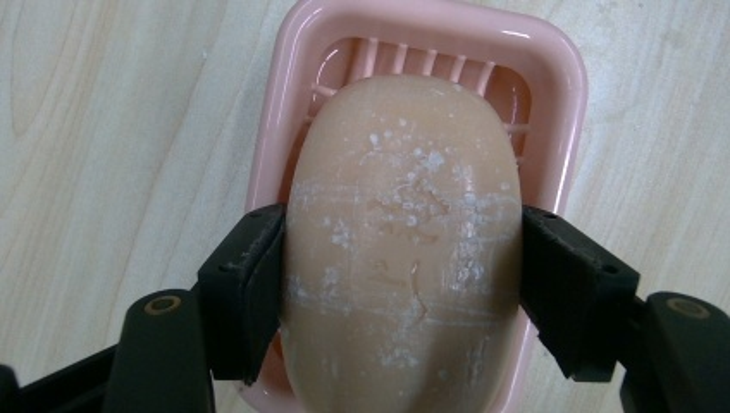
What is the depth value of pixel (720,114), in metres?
0.131 metres
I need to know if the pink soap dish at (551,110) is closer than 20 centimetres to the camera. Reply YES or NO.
YES
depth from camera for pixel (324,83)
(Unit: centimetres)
11.8 centimetres
